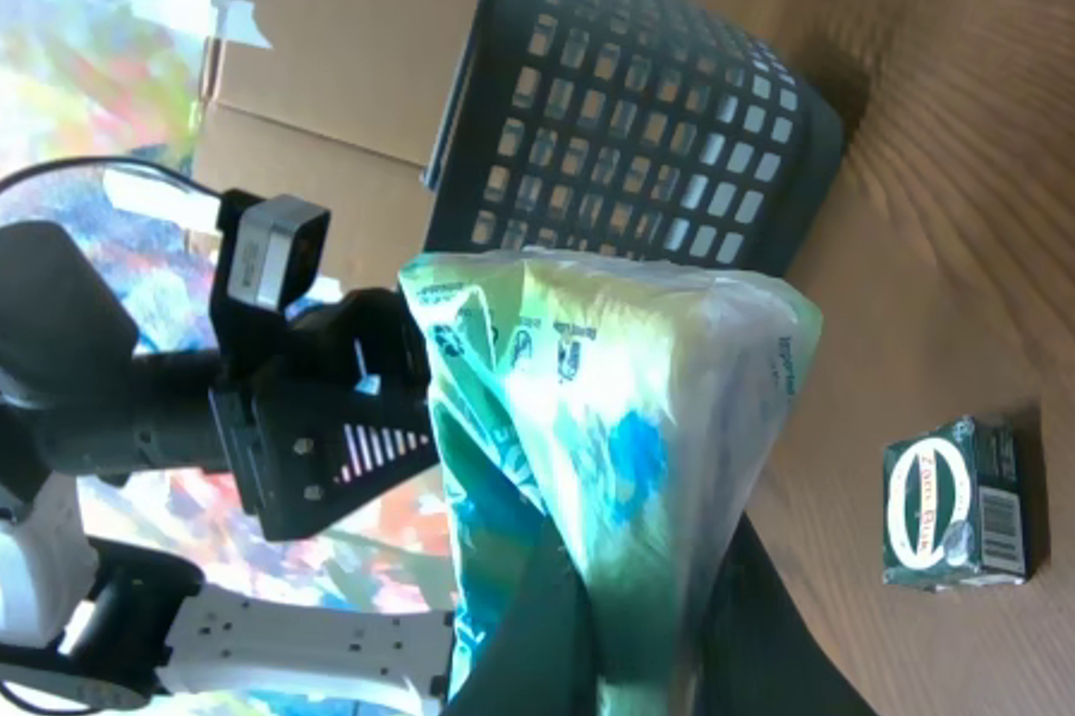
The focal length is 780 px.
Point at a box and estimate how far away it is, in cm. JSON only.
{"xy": [956, 530], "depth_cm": 30.9}
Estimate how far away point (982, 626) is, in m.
0.314
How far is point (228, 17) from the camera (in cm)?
91.8
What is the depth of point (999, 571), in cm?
29.5
